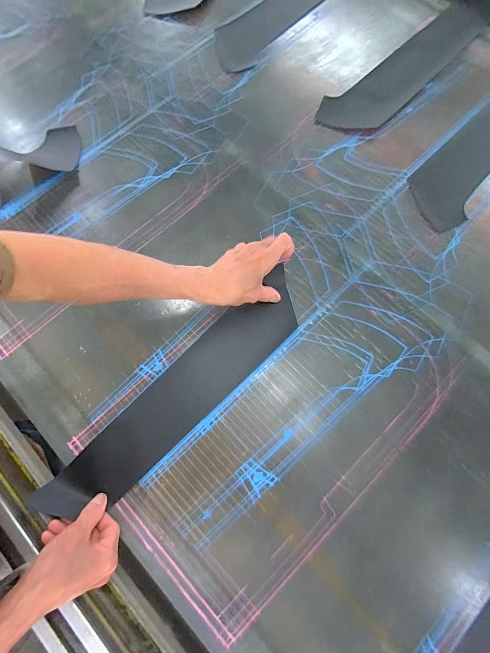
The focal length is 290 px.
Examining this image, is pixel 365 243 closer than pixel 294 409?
No

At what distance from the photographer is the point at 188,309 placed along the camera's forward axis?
1.485 feet

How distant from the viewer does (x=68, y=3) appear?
663 millimetres

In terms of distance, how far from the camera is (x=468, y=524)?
14.66 inches

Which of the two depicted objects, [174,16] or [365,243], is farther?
[174,16]

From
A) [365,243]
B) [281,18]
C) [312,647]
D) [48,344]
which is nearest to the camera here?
[312,647]

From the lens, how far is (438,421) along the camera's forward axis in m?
0.421

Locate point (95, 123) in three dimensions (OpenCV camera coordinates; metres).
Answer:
(-0.290, -0.381, 0.575)

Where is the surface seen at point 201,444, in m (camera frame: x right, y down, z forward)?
(-0.064, 0.171, 0.389)

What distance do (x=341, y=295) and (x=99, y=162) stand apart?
48.5 centimetres

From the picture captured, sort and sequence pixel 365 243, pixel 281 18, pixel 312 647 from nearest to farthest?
pixel 312 647, pixel 365 243, pixel 281 18

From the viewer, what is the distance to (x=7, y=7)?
0.647 m

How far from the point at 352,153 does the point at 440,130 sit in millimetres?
173

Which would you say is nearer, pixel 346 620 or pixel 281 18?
pixel 346 620

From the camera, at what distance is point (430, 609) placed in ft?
1.093

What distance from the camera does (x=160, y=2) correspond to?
66.9 centimetres

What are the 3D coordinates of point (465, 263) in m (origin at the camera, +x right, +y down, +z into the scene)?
(0.349, -0.094, 0.503)

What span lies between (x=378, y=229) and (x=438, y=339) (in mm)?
200

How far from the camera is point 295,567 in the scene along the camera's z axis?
343mm

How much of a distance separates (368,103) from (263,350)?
1.630 feet

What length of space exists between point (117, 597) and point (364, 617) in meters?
0.309

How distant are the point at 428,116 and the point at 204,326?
56.5cm

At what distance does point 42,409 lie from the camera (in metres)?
0.392
